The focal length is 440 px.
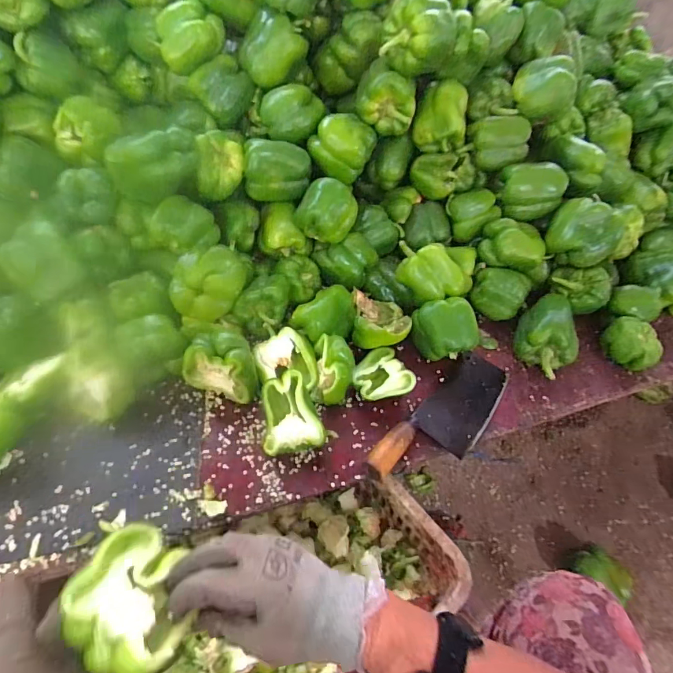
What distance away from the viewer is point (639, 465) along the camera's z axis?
0.951m

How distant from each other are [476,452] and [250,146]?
749 mm

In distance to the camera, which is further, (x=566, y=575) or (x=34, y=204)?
(x=34, y=204)

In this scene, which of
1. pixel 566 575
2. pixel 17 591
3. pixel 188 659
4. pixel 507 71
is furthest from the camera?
pixel 507 71

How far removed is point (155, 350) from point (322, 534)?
1.108ft

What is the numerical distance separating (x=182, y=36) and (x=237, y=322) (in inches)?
17.07

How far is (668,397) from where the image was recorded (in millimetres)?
1051

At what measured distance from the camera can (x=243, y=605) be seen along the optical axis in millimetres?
306

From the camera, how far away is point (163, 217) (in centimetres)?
63.9

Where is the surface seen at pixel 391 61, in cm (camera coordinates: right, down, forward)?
(8.3, -41.3, 65.9)

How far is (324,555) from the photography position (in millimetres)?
591

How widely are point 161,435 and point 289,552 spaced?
316mm

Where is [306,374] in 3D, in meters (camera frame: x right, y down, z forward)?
(-0.042, 0.054, 0.620)

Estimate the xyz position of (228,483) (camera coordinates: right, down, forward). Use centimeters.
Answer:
(-13.5, 18.4, 54.8)

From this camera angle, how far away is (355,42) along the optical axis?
0.698 meters

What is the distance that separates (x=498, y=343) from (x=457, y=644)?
0.503 meters

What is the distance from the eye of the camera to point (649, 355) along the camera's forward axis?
2.270ft

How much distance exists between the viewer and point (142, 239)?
65.4 cm

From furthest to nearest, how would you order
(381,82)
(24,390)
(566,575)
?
(381,82), (24,390), (566,575)

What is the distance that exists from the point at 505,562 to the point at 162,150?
875mm

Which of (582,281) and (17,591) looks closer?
(17,591)

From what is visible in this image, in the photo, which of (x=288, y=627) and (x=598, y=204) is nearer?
(x=288, y=627)

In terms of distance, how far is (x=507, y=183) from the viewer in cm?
72.1
